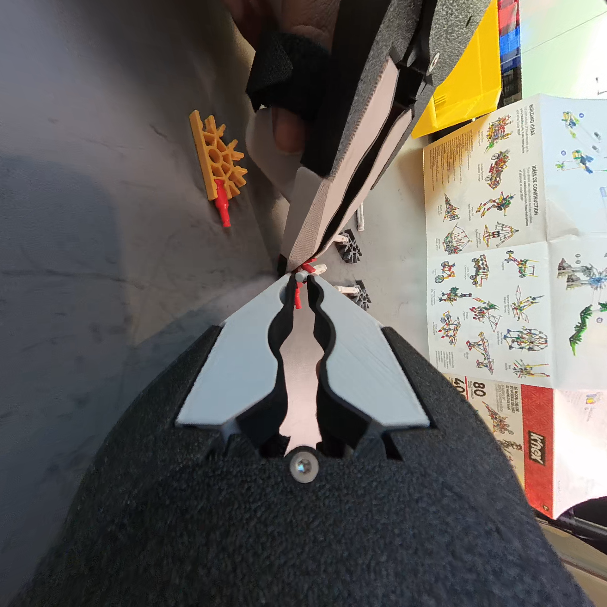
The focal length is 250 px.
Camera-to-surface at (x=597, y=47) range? Roughly 265.9 cm.
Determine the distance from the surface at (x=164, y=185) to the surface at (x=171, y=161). approx 1.2 cm
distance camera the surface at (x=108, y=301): I'd say 9.2 cm.
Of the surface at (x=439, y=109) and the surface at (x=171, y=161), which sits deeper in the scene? That's the surface at (x=439, y=109).
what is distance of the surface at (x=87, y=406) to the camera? I'd say 8.7 cm.
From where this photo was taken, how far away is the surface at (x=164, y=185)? Its depth is about 10.9 cm.
